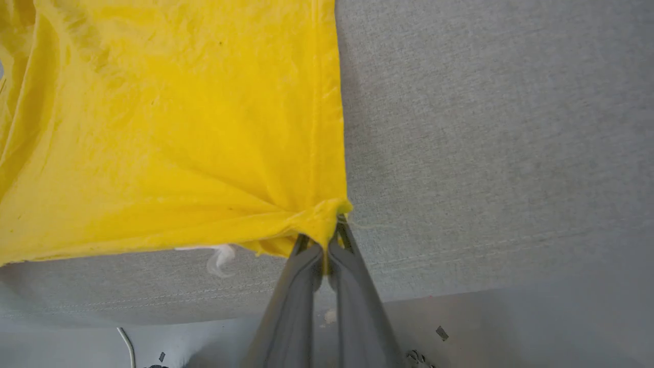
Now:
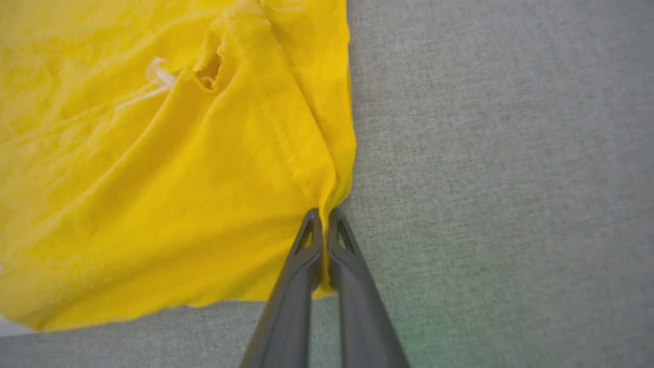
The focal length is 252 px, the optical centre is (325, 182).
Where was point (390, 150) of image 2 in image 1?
[362, 14]
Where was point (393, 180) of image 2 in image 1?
[364, 31]
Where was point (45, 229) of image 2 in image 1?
[163, 89]
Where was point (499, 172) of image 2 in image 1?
[436, 15]
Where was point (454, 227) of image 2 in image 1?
[405, 53]
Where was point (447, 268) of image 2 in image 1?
[401, 78]
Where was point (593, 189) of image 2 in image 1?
[508, 15]
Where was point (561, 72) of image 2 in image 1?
out of view
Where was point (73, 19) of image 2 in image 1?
out of view
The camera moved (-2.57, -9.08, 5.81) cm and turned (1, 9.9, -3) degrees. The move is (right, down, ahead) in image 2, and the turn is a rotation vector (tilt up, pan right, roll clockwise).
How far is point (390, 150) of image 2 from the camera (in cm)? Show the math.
In image 1: (362, 14)
Lens distortion: small
Corrected for the turn = (362, 14) rotated by (-1, -9.9, 3) degrees = (326, 23)
Shift in y = 23 − 150 = -127 px
Pixels from centre = 23 − 182 = -159 px
Depth = (focal length × move down − pixels from centre × move ahead) / shift = (252 × (-9.08) − (-159) × 5.81) / (-127) = (-2288.16 − (-923.79)) / (-127) = -1364.37 / (-127) = 10.7 cm
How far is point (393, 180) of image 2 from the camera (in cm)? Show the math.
In image 1: (364, 31)
Lens distortion: small
Corrected for the turn = (364, 31) rotated by (-1, -9.9, 3) degrees = (328, 40)
Shift in y = 40 − 180 = -140 px
Pixels from centre = 40 − 182 = -142 px
Depth = (focal length × move down − pixels from centre × move ahead) / shift = (252 × (-9.08) − (-142) × 5.81) / (-140) = (-2288.16 − (-825.02)) / (-140) = -1463.14 / (-140) = 10.5 cm
